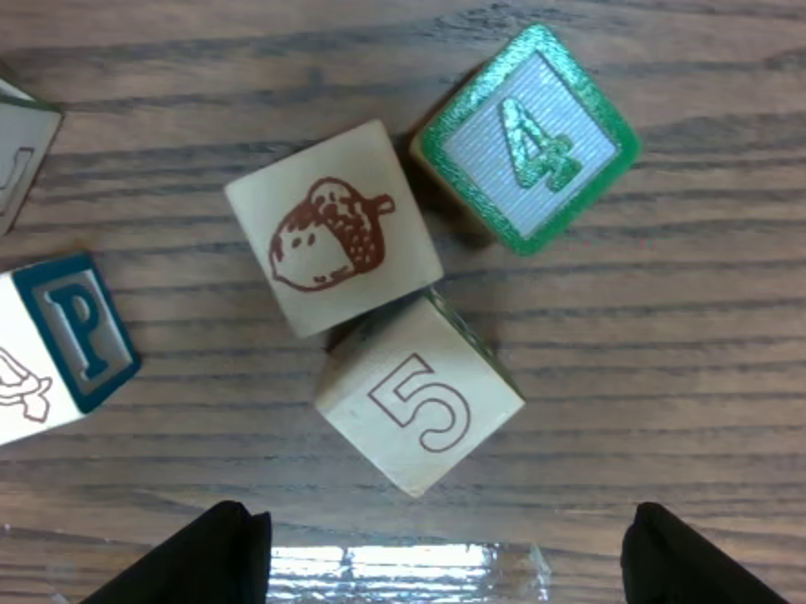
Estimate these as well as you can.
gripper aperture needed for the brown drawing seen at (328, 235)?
1.9 centimetres.

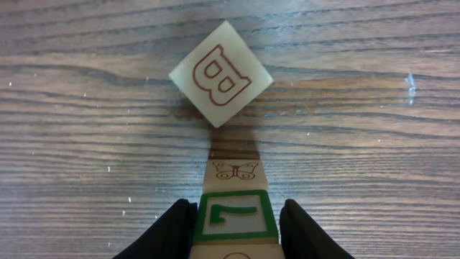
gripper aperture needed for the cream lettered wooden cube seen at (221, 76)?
3.0 centimetres.

